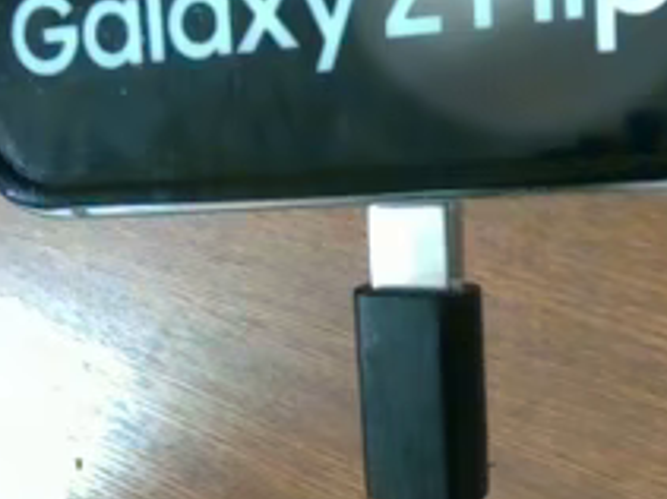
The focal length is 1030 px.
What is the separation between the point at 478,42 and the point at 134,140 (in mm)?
28

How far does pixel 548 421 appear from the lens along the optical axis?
0.279 meters

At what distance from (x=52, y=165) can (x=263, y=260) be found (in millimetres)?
241

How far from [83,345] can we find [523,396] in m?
0.156

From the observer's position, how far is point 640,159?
0.223 feet

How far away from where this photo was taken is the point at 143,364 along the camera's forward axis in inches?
13.53

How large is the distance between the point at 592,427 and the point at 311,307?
9.4 cm

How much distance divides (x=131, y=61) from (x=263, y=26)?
0.037 feet

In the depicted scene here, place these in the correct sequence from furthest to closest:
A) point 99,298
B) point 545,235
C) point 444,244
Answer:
point 99,298 > point 545,235 > point 444,244

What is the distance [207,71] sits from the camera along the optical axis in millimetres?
79

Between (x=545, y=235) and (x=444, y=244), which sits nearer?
(x=444, y=244)

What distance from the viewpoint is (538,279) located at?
0.930 ft

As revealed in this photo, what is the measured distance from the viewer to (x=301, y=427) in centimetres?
31.4

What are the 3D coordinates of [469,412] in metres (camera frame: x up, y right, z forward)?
(-0.014, 0.012, 0.087)

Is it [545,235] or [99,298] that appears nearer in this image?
[545,235]

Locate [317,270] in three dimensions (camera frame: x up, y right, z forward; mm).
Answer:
(-7, -4, 317)

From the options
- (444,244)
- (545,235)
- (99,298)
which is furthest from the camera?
(99,298)

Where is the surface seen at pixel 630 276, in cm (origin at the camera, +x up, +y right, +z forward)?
(-0.7, 8.1, 27.1)

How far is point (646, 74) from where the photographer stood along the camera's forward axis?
6.7 cm

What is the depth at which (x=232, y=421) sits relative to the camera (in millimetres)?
326

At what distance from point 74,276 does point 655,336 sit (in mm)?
197

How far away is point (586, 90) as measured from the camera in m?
0.069

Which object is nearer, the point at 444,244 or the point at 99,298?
the point at 444,244
